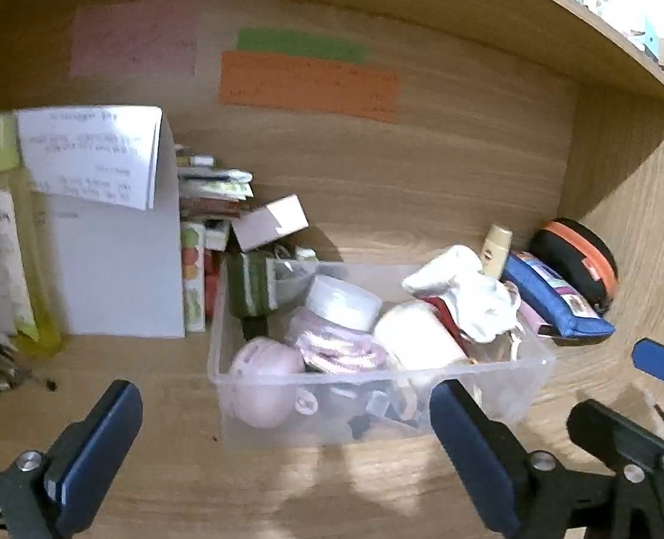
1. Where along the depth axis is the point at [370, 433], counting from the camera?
24.7 cm
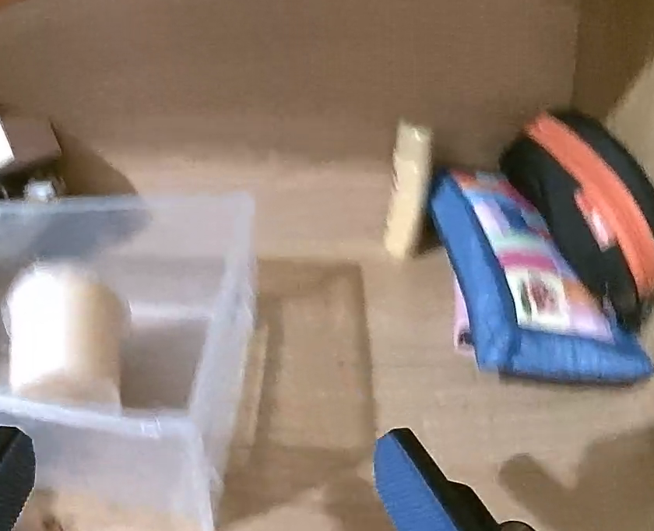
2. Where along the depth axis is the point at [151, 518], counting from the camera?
17.9 cm
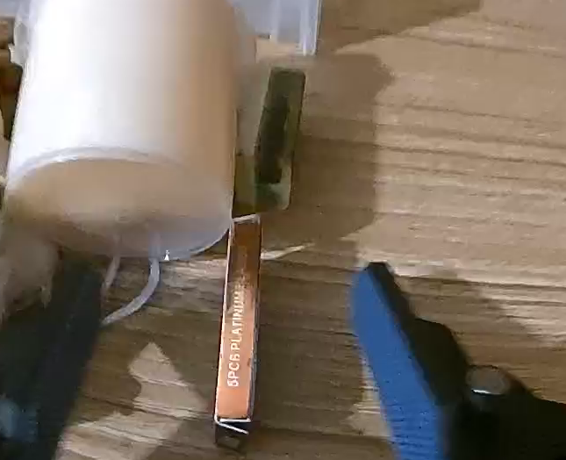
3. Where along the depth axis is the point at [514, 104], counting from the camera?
18.3 cm
